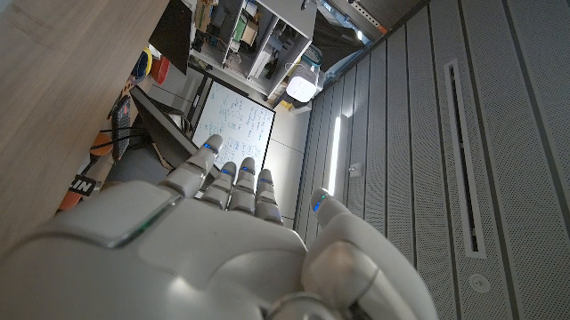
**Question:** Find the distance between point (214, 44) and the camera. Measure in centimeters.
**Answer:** About 228.2 cm from the camera.

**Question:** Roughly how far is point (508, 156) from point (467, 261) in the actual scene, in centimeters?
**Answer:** Around 54.6 cm, point to point.

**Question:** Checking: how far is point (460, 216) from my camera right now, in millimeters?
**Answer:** I'd estimate 1116 mm.

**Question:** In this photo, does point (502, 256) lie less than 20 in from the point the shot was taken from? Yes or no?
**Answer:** no

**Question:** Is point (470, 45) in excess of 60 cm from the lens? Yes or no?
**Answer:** yes

